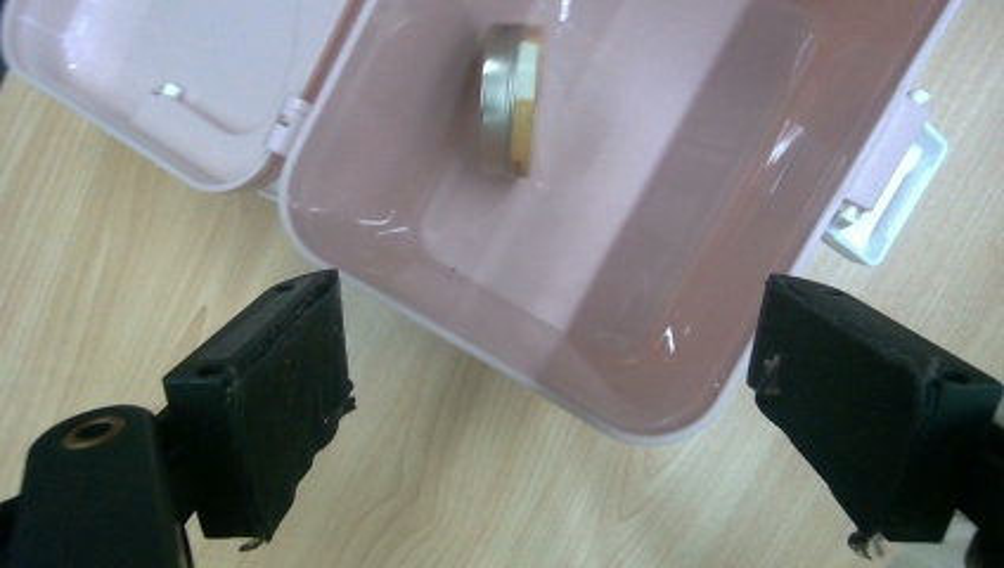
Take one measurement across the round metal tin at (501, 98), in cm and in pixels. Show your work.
Physical size ≈ 2.4 cm
Edge pixels: (481, 97), (536, 101)
Apparent size = √((536 − 481)² + (101 − 97)²) = 55 px
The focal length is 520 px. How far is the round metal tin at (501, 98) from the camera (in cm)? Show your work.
Depth = focal length × physical size / apparent size = 520 × 2.4 / 55 = 22.7 cm
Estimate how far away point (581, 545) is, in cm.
28.5
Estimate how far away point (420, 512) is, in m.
0.299
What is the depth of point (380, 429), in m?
0.301
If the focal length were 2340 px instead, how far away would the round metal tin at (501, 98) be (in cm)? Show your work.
Depth = focal length × physical size / apparent size = 2340 × 2.4 / 55 = 102.1 cm
